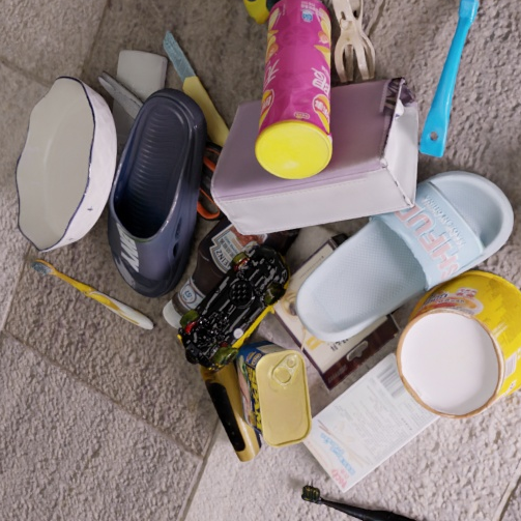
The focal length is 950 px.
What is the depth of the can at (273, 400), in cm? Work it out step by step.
Opposite edges: (266, 340), (282, 446)
True size across the view ~ 11.8 cm
Size in pixels = sqrt((282 - 266)**2 + (446 - 340)**2) = 107 px
Depth = focal length * true size / size in pixels = 950 * 11.8 / 107 = 104.8 cm
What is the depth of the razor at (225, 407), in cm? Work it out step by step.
Opposite edges: (217, 370), (247, 461)
True size across the view ~ 11.1 cm
Size in pixels = sqrt((247 - 217)**2 + (461 - 370)**2) = 96 px
Depth = focal length * true size / size in pixels = 950 * 11.1 / 96 = 109.8 cm
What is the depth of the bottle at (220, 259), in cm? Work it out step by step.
Opposite edges: (165, 322), (297, 230)
True size across the view ~ 18.5 cm
Size in pixels = sqrt((297 - 165)**2 + (322 - 230)**2) = 161 px
Depth = focal length * true size / size in pixels = 950 * 18.5 / 161 = 109.2 cm
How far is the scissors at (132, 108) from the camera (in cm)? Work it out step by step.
Opposite edges: (104, 72), (217, 218)
True size across the view ~ 21.3 cm
Size in pixels = sqrt((217 - 104)**2 + (218 - 72)**2) = 185 px
Depth = focal length * true size / size in pixels = 950 * 21.3 / 185 = 109.4 cm
